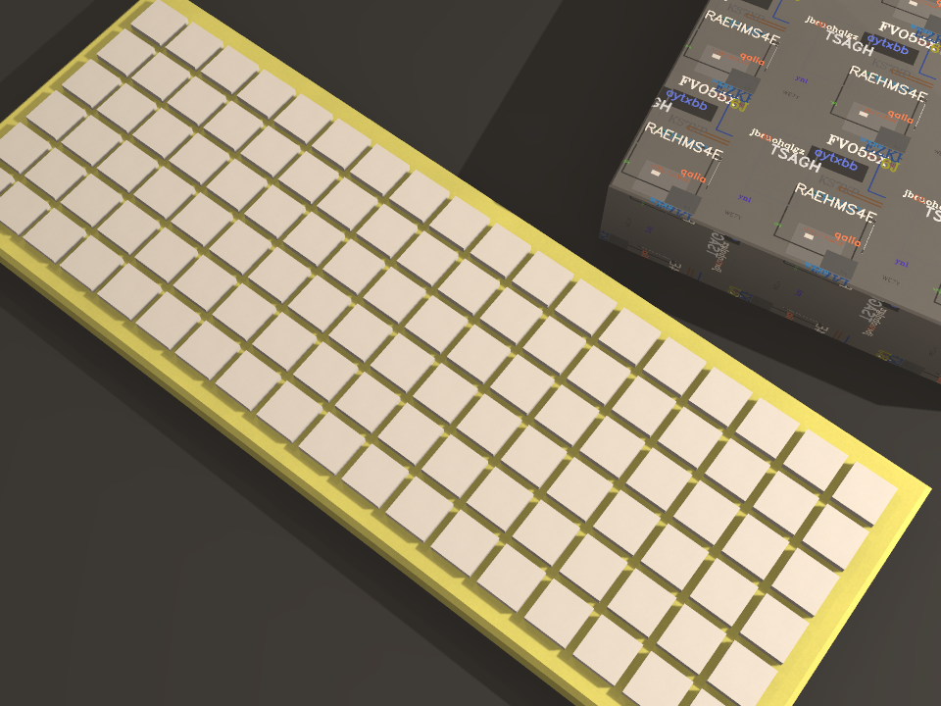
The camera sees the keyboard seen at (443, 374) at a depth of 435 mm.
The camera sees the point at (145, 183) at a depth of 468 mm.
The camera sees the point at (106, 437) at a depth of 443 mm.
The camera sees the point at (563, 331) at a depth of 442 mm.
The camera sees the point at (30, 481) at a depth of 435 mm.
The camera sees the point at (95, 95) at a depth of 485 mm.
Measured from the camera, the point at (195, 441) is 442 mm away.
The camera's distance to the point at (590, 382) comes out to 434 mm.
